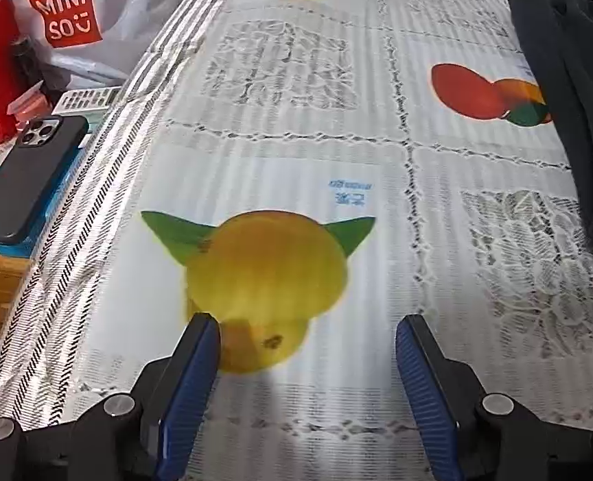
(1) Let me know the depth of pixel (x=496, y=195). Tell me briefly.
Solution: About 169 mm.
(2) What's the camera depth reading for the dark phone seen at (x=29, y=178)? Tell me briefly.
Solution: Roughly 305 mm.
(3) Estimate, in the real 3D scene, the distance from the table seen at (x=316, y=166) to the dark phone seen at (x=29, y=178). Tell me briefly.
Solution: 271 mm or so.
(4) Distance of the table seen at (x=316, y=166) from the lens? Answer in a sentence.
Solution: I'd say 173 mm.
